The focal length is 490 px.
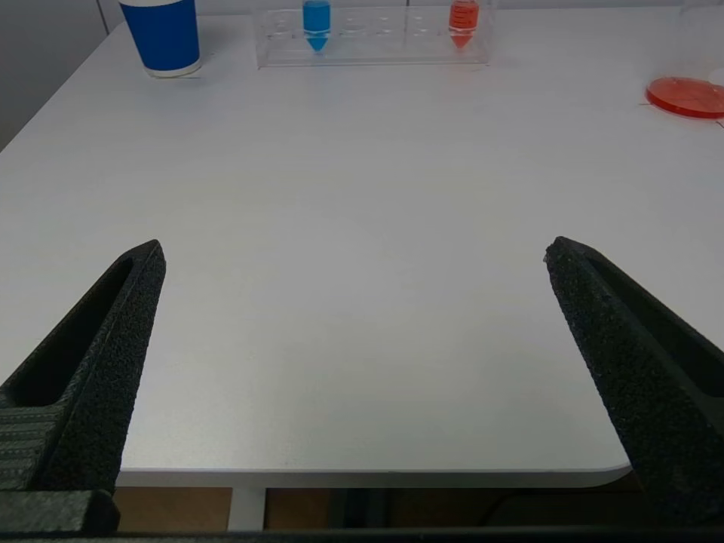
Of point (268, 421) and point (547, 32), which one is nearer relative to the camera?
point (268, 421)

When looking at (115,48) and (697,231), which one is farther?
(115,48)

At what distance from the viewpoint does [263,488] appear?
8.93 inches

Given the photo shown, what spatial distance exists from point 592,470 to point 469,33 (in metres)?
0.424

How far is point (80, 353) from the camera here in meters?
0.083

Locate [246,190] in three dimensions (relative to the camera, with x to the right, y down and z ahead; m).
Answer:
(-0.088, -0.061, 0.361)

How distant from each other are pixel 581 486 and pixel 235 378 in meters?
0.168

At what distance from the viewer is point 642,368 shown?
89mm

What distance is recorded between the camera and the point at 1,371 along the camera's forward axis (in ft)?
0.797

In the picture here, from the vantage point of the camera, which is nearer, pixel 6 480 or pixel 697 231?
pixel 6 480

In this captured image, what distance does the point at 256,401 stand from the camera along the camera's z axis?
9.39 inches

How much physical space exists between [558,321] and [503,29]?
430mm

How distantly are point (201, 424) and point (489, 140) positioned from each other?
1.039ft

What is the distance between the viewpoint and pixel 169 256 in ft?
1.017

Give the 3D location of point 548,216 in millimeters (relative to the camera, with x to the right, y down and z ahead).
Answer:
(129, -39, 348)

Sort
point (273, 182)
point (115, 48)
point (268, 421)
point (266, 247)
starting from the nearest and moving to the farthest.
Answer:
point (268, 421), point (266, 247), point (273, 182), point (115, 48)

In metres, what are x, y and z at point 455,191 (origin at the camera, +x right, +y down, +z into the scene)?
(0.068, -0.059, 0.364)

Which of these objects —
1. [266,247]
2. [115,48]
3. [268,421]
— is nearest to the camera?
[268,421]

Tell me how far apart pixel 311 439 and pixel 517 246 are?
185 mm

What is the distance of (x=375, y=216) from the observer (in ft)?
1.125

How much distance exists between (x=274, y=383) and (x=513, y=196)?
0.223 metres

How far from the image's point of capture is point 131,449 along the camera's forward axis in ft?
0.714

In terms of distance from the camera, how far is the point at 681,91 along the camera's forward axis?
453 mm
